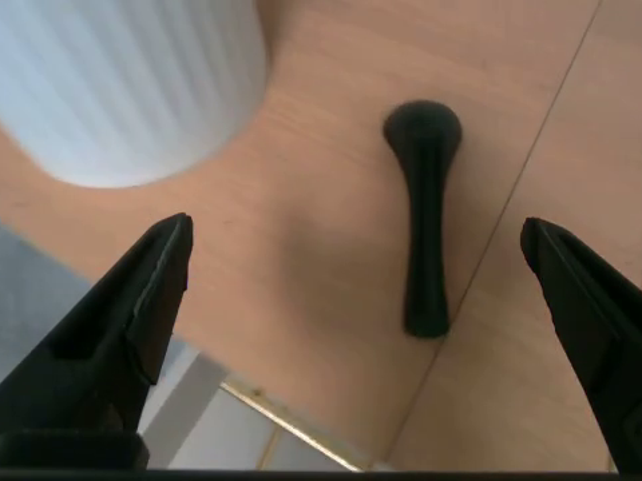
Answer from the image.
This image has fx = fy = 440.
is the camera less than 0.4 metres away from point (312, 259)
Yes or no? Yes
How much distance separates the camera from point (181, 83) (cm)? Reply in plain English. From the viewpoint of this photo, point (181, 83) is 21.7 centimetres away.
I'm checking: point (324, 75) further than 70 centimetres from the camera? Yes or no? No
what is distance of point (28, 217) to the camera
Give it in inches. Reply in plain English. The distance from the camera to point (28, 217) is 11.2 inches.
